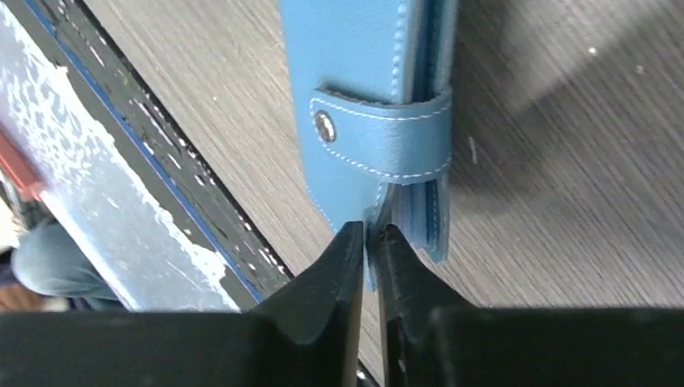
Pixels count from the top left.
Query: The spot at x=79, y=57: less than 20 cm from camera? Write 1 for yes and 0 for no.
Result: 0
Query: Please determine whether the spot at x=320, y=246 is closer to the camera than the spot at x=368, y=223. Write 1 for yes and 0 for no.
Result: 1
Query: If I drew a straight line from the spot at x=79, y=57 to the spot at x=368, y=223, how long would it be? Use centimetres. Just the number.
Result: 30.8
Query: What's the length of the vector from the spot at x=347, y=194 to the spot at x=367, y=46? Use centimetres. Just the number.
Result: 5.1
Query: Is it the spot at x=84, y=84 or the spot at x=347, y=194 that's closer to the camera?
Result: spot at x=347, y=194
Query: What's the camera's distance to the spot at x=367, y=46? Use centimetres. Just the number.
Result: 12.0
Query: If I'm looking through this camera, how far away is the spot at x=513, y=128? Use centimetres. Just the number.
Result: 14.0
